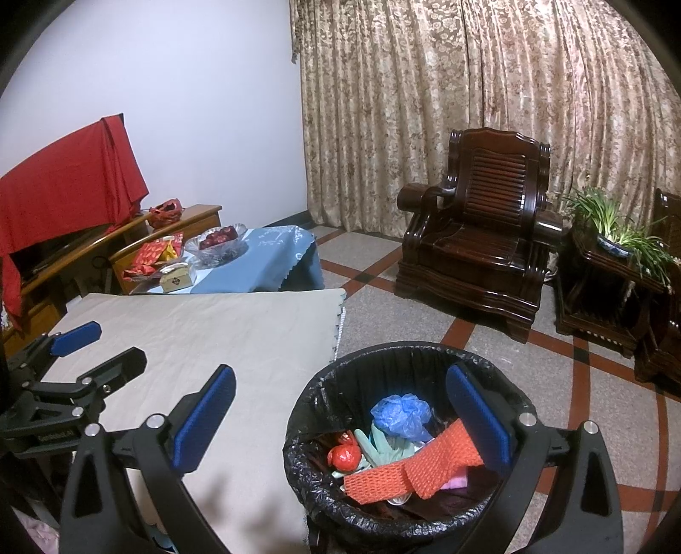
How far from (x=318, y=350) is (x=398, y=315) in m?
0.933

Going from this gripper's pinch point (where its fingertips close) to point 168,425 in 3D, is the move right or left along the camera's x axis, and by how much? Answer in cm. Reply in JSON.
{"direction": "left", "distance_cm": 5.8}

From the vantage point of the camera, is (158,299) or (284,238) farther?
(284,238)

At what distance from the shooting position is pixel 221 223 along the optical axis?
6.739ft

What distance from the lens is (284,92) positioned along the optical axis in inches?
79.60

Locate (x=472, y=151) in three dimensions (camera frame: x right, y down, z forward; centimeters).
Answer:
(87.7, -92.0, 140.1)

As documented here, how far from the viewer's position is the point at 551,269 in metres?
1.406

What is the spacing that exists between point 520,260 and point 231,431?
1322 millimetres

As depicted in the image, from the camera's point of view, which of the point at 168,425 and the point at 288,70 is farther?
the point at 288,70

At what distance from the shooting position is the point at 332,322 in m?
0.585

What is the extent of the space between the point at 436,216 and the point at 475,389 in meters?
1.415

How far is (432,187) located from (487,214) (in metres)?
0.482

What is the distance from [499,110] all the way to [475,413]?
6.443 ft

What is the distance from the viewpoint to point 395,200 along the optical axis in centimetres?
217.3

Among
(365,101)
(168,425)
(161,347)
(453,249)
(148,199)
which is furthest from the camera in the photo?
(365,101)

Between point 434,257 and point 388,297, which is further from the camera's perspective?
point 388,297

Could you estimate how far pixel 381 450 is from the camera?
0.375 meters

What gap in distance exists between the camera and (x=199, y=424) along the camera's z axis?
7.4cm

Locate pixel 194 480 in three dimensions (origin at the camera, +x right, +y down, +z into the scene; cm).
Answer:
(-21.6, 28.1, 26.3)

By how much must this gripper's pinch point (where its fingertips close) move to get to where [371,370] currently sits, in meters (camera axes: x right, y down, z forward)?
(0.053, 0.103, 0.314)

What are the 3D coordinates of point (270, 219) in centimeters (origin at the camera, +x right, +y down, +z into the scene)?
(-70.0, -69.9, 246.1)

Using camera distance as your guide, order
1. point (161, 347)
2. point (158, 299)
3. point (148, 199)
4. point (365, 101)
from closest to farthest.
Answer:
1. point (161, 347)
2. point (158, 299)
3. point (148, 199)
4. point (365, 101)

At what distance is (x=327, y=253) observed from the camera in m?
2.135

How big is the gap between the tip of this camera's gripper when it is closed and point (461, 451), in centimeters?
25.5

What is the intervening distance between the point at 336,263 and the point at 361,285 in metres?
0.391

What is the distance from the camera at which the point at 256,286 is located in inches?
30.30

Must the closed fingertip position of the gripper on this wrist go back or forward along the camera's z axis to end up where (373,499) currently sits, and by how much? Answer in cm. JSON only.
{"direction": "forward", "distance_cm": 14.9}
